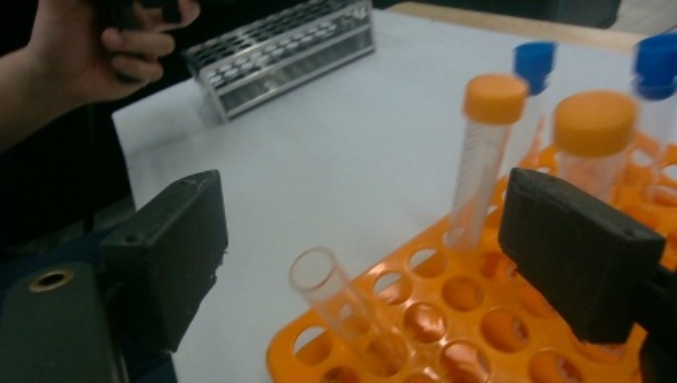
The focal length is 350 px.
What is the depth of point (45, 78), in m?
0.321
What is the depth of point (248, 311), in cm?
23.0
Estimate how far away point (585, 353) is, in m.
0.130
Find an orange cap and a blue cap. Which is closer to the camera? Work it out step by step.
Orange cap: at (596, 115), depth ≈ 9.9 cm
Blue cap: at (534, 53), depth ≈ 14.4 cm
Comparison: 9.9 < 14.4
Closer to the camera: orange cap
